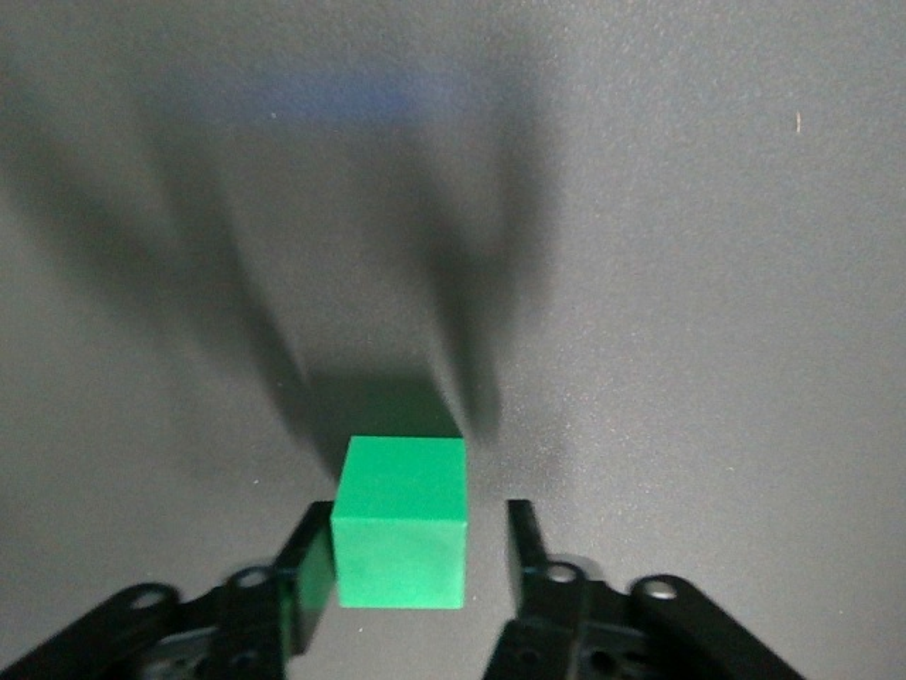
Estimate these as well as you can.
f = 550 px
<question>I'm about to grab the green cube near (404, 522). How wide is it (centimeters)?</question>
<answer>3.4 centimeters</answer>
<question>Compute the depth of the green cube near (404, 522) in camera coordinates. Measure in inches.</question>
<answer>5.4 inches</answer>
